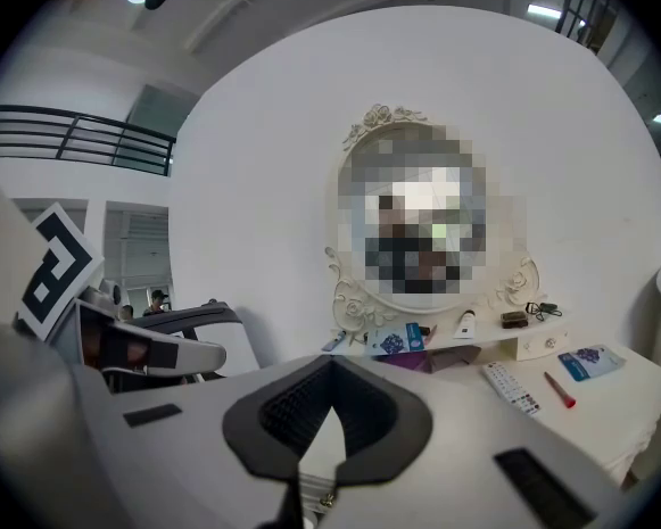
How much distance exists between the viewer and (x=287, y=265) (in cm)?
68.7

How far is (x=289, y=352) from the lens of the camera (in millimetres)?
698

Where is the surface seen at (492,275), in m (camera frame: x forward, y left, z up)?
(0.374, -0.450, -0.026)

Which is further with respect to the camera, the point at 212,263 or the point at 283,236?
the point at 212,263

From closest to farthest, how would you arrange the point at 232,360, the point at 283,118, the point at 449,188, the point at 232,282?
the point at 449,188
the point at 232,360
the point at 283,118
the point at 232,282

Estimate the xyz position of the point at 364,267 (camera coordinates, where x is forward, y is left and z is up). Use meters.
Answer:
(0.546, -0.110, -0.011)

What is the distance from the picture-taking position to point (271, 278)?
2.393 ft

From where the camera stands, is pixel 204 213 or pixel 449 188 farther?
pixel 204 213

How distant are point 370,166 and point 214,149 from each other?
1.196 metres

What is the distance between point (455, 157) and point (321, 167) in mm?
460

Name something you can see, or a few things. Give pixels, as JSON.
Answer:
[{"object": "small metal knob", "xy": [325, 501]}]

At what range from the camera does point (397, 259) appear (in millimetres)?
510

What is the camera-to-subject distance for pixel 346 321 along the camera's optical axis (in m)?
0.564

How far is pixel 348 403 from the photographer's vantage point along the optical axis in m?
0.081

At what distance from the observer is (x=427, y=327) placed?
437 millimetres

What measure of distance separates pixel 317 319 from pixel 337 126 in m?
0.742

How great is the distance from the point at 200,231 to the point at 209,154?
23.74 inches

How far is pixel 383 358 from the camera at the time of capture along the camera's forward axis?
0.430 m
